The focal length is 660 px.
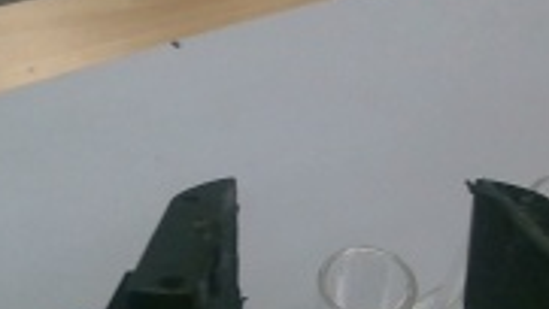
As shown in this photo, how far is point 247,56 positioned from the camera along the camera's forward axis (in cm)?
33.8

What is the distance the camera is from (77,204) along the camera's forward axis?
253mm

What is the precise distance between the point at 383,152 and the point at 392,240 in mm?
51

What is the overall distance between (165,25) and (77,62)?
59mm

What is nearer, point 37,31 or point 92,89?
point 92,89

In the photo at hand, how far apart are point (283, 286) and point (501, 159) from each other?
127 mm

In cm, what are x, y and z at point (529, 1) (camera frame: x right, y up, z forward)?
(15.6, 9.3, 40.9)

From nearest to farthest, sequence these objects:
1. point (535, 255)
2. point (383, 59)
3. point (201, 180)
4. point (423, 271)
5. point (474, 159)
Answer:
1. point (535, 255)
2. point (423, 271)
3. point (201, 180)
4. point (474, 159)
5. point (383, 59)

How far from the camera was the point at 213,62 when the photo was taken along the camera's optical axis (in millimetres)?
331

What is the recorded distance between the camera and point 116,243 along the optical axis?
0.241 meters

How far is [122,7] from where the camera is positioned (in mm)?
398

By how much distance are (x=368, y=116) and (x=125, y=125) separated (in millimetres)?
110

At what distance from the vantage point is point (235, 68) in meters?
0.328

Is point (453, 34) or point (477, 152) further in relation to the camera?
point (453, 34)

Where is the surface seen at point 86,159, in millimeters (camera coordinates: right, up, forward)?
(-77, -2, 272)

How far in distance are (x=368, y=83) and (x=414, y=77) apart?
0.99 inches

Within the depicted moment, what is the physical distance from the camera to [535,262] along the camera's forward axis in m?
0.083

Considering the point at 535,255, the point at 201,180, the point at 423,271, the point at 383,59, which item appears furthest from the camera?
the point at 383,59

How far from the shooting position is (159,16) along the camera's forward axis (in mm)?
394

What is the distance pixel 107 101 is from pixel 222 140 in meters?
0.057

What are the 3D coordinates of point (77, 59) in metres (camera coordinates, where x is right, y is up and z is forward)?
(-0.103, 0.049, 0.355)

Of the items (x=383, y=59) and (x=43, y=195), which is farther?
(x=383, y=59)

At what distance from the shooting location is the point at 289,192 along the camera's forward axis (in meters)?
0.269
